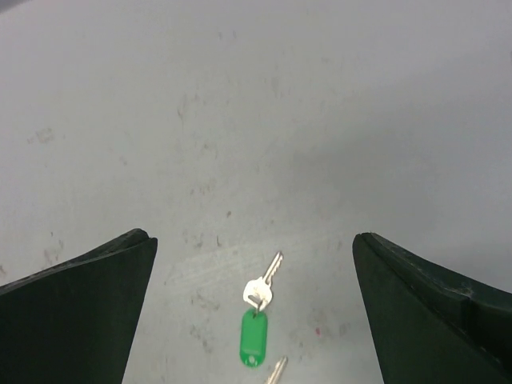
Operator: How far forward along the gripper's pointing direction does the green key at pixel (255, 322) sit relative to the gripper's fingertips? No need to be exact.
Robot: In the gripper's forward direction, the gap from the tips to the green key at pixel (255, 322) measures 3 centimetres.
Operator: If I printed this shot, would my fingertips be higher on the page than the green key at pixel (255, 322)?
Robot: Yes.
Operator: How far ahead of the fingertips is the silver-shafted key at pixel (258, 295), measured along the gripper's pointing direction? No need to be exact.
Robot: The silver-shafted key at pixel (258, 295) lies ahead of the gripper tips, along the gripper axis, by 5 centimetres.
